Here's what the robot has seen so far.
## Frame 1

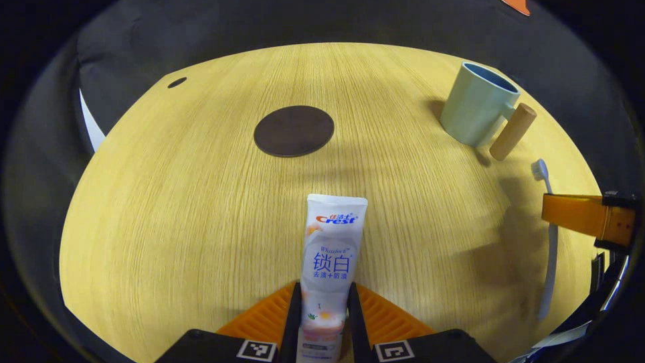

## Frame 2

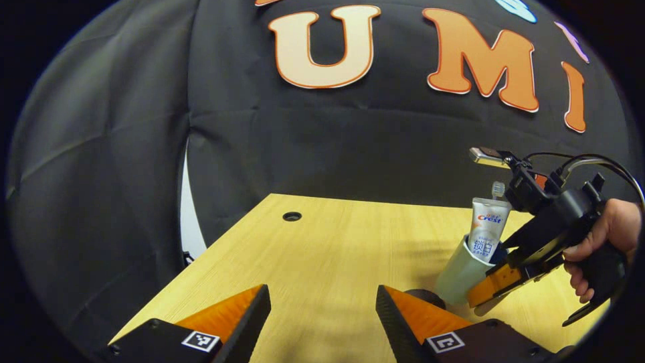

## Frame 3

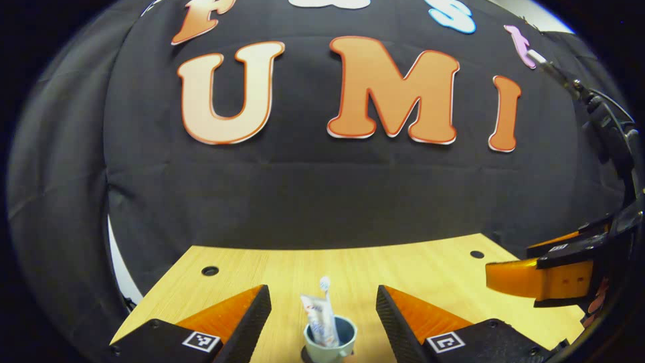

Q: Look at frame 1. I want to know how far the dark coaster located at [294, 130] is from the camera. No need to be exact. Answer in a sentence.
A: The scene depth at the dark coaster located at [294, 130] is 257 millimetres.
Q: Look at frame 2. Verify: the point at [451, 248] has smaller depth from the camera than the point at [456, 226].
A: yep
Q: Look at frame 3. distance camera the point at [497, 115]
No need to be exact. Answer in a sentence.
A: The range from the camera to the point at [497, 115] is 513 millimetres.
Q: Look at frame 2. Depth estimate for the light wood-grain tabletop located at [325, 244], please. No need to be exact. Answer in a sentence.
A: From where the picture was taken, the light wood-grain tabletop located at [325, 244] is about 501 millimetres away.
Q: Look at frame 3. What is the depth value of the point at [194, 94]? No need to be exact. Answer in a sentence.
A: The point at [194, 94] lies at roughly 484 millimetres from the camera.
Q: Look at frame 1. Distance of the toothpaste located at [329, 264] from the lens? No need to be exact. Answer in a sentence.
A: From where the picture was taken, the toothpaste located at [329, 264] is about 117 millimetres away.
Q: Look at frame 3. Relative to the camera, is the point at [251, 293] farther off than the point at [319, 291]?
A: nope
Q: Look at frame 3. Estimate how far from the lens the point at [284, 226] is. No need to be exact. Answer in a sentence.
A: The photo places the point at [284, 226] at a depth of 649 millimetres.
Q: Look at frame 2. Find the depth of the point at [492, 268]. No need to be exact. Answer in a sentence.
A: The z-distance from the camera to the point at [492, 268] is 186 millimetres.
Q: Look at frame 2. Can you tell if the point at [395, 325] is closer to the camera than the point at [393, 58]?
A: yep
